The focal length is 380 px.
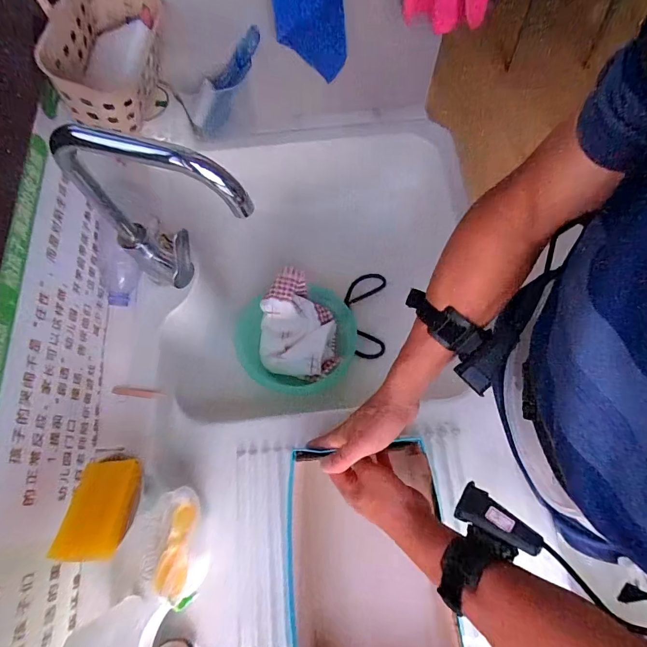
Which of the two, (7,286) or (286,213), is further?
(286,213)

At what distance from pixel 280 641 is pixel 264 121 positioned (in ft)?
2.734

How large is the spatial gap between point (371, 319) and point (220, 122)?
0.472m

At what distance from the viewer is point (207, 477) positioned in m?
0.579

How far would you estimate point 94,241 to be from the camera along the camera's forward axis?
1.988 ft

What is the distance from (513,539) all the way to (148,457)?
1.581ft

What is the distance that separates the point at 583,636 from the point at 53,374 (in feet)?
1.950

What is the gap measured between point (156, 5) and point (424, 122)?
1.554 feet

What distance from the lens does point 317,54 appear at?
63.4 cm

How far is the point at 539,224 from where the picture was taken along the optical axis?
1.090 feet

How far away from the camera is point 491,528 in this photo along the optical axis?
0.362 metres

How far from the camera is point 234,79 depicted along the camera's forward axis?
65.5cm

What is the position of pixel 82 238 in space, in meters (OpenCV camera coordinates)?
(-0.367, -0.129, 0.582)

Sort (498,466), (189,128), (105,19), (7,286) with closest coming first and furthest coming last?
1. (7,286)
2. (498,466)
3. (105,19)
4. (189,128)

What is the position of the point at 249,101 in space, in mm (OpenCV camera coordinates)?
(-133, -401, 690)

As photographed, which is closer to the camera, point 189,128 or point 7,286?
point 7,286

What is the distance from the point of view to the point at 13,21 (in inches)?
17.98

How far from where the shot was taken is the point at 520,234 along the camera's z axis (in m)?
0.341

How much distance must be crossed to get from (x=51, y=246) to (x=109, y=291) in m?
0.114

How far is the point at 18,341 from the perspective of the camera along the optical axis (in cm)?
43.8

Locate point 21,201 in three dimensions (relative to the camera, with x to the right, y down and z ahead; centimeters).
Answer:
(-37.1, -15.1, 47.1)

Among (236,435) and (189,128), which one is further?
(189,128)

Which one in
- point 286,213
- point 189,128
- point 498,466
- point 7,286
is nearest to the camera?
point 7,286
